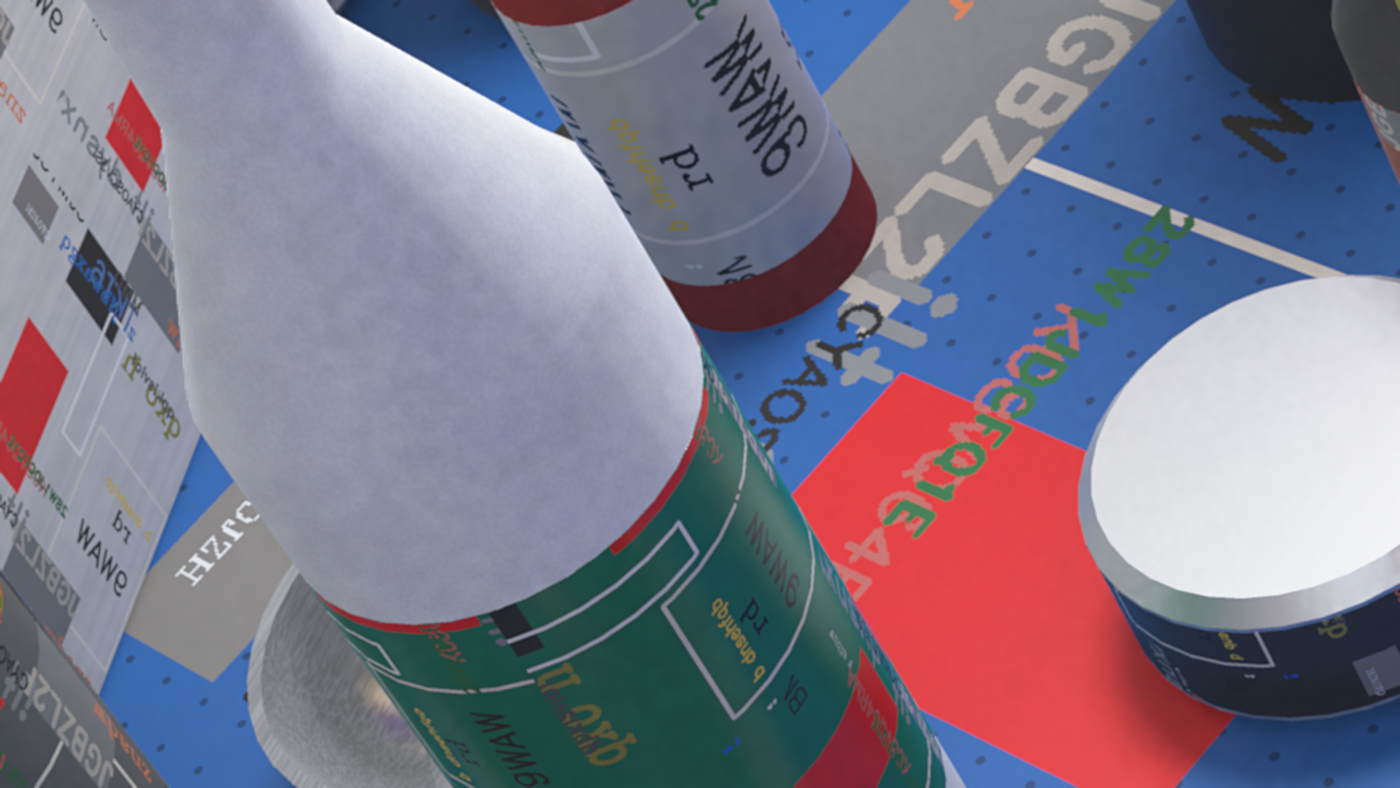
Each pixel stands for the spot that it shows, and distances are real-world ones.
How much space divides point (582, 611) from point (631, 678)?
0.72 inches

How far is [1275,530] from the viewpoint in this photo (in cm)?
88.2

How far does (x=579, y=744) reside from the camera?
2.629ft

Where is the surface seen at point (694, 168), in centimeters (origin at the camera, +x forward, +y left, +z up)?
(99.6, 0.1, 4.6)

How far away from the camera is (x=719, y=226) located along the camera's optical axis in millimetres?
1007

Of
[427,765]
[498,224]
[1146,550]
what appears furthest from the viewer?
[427,765]

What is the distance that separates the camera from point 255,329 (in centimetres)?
75.2

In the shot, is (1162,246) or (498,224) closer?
(498,224)

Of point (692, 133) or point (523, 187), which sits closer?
point (523, 187)

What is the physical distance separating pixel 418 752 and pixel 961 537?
0.383 ft

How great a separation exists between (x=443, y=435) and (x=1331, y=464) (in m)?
0.205

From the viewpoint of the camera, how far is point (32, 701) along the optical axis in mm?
905

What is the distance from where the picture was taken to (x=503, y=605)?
778mm

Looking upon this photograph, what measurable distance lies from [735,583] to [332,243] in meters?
0.100

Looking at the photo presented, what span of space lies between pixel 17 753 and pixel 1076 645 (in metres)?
0.201

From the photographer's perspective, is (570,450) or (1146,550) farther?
(1146,550)

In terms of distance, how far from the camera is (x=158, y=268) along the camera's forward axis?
3.507ft

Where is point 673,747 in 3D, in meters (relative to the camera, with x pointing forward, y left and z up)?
(0.806, 0.004, -0.058)

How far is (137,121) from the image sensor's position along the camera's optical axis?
106.6cm

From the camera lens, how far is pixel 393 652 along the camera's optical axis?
79.4 cm

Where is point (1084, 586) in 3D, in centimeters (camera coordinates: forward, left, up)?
(94.1, -7.4, -3.7)

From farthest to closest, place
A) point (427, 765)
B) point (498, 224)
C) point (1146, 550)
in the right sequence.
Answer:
1. point (427, 765)
2. point (1146, 550)
3. point (498, 224)
